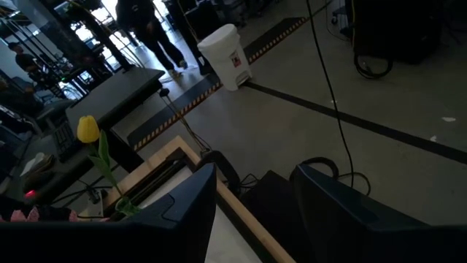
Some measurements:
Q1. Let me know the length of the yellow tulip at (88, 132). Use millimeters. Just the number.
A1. 47

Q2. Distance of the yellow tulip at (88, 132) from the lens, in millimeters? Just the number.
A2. 404

